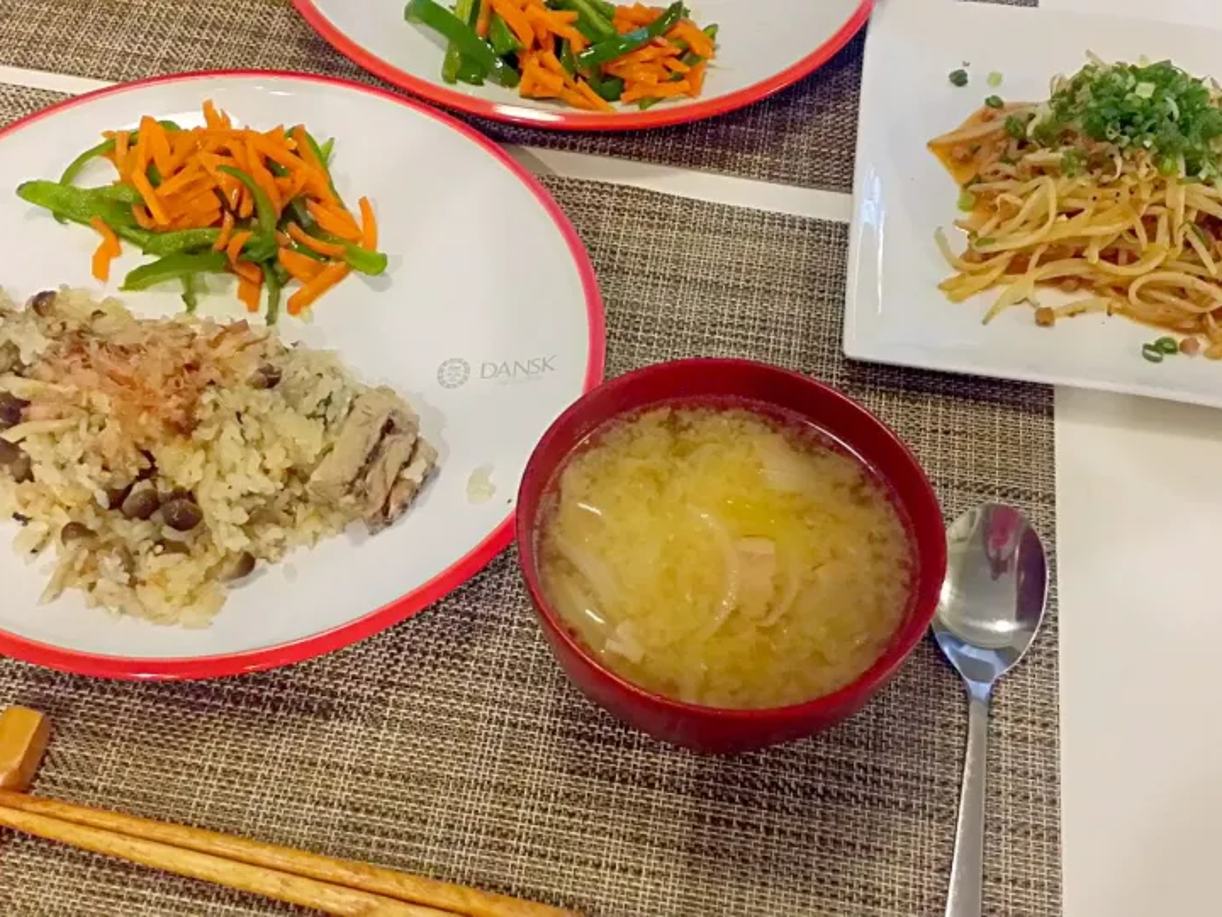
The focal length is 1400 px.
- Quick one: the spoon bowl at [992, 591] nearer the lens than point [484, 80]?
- yes
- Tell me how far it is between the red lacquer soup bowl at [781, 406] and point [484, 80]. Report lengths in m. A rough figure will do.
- 0.21 m
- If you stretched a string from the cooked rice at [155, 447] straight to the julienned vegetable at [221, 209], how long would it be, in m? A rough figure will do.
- 0.11 m
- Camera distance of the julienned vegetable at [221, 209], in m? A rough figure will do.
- 0.48 m
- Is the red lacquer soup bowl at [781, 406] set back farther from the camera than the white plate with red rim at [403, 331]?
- no
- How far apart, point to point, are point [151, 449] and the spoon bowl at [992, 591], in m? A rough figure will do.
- 0.25 m
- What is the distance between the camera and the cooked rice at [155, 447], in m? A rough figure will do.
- 0.41 m
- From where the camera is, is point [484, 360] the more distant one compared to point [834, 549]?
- yes
